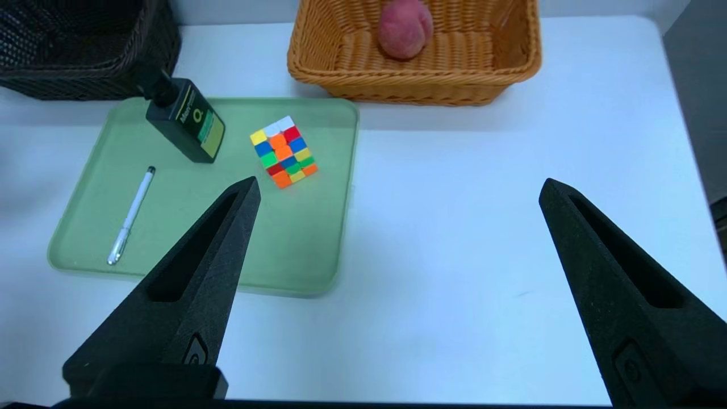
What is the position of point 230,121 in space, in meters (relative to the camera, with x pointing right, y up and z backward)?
(-0.195, 0.123, -0.528)

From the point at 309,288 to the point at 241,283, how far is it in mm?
82

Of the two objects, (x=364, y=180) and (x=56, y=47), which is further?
(x=56, y=47)

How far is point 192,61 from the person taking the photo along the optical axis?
1.939ft

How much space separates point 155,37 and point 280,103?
203 mm

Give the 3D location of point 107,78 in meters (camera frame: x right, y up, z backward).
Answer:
(-0.339, 0.168, -0.478)

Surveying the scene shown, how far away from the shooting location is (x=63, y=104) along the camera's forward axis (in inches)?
22.89

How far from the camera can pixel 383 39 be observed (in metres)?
0.49

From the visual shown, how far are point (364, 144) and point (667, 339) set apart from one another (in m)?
0.44

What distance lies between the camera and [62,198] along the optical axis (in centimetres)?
50.8

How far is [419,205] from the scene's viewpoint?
443 millimetres

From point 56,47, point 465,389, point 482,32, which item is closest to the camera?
point 465,389

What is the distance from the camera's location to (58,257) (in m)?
0.47

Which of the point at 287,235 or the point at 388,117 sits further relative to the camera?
the point at 388,117

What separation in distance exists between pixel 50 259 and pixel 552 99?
2.228 feet

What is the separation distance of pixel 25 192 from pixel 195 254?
62.1 centimetres

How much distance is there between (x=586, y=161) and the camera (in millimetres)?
443

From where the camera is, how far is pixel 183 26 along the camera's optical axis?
62.9 cm

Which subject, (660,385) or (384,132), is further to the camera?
(384,132)

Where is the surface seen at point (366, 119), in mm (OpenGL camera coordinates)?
(-1, 119, -503)

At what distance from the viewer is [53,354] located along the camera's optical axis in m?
0.42

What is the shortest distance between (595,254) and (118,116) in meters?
0.65

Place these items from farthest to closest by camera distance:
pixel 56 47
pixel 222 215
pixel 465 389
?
pixel 56 47 > pixel 465 389 > pixel 222 215
